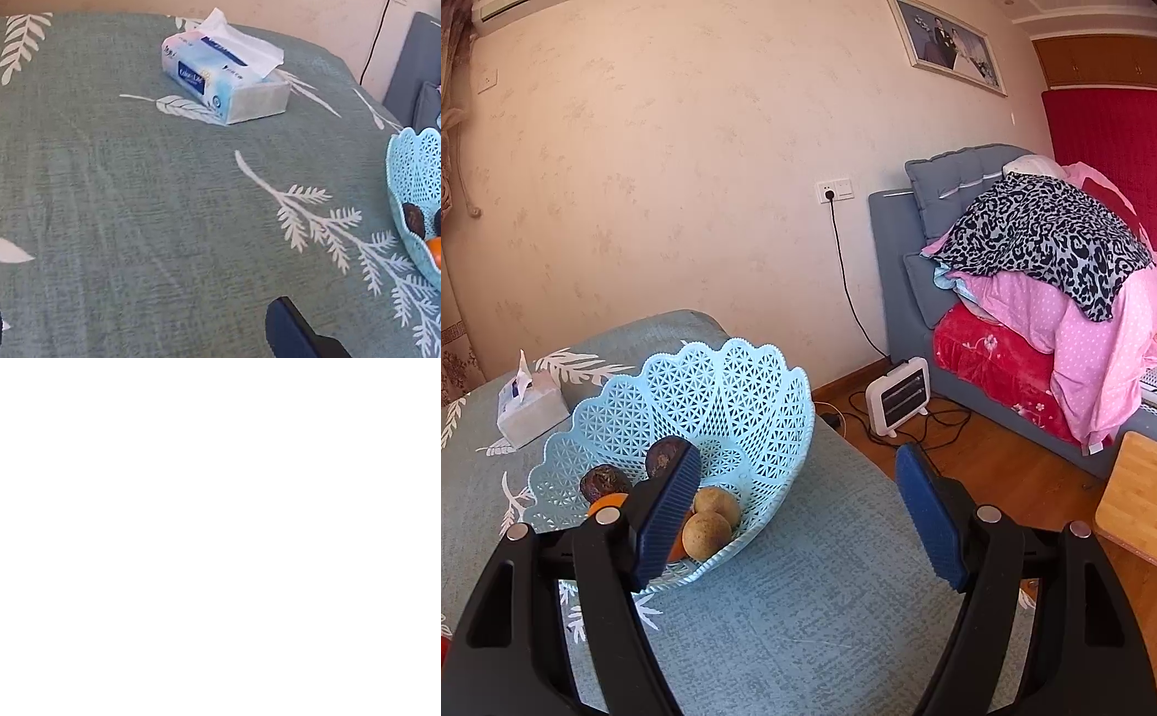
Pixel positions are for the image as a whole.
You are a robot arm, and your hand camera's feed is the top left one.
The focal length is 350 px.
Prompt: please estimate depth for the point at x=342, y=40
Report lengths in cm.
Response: It's 132.0 cm away.

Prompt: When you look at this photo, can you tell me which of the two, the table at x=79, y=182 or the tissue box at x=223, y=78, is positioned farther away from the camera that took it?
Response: The farther one is the tissue box.

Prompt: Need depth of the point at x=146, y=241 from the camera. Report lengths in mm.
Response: The camera is 227 mm from the point at x=146, y=241.

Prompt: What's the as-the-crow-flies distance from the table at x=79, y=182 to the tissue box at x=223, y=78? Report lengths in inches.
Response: ~6.7 in

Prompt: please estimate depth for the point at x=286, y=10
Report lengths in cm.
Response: Around 117.2 cm.

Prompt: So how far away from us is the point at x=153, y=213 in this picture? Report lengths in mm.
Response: I'd estimate 246 mm.

